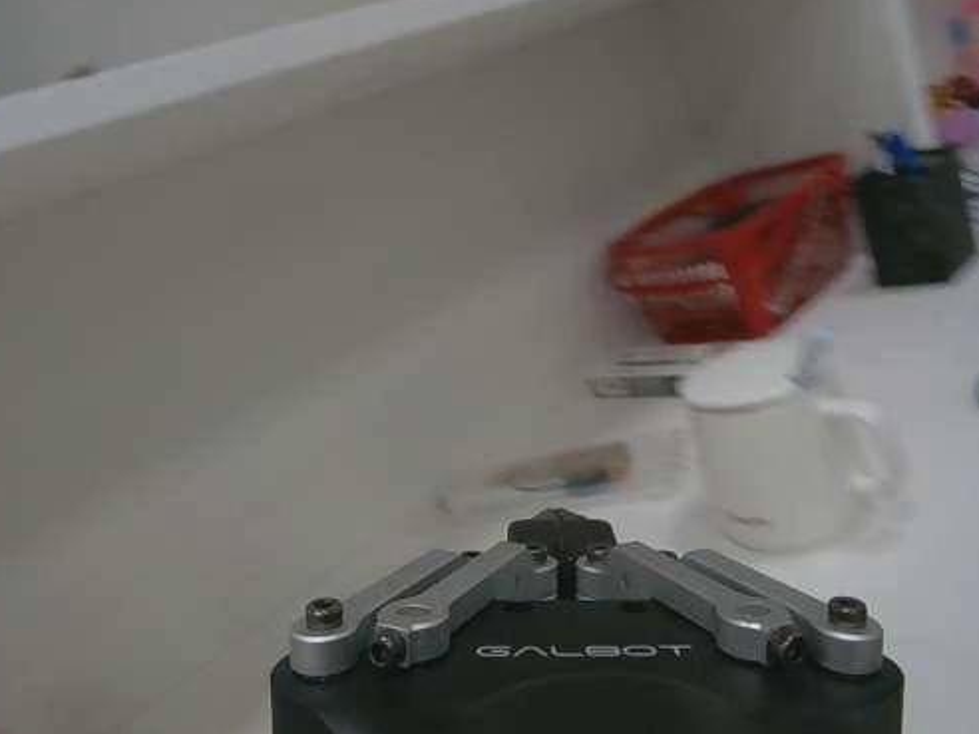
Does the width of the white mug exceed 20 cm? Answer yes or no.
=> no
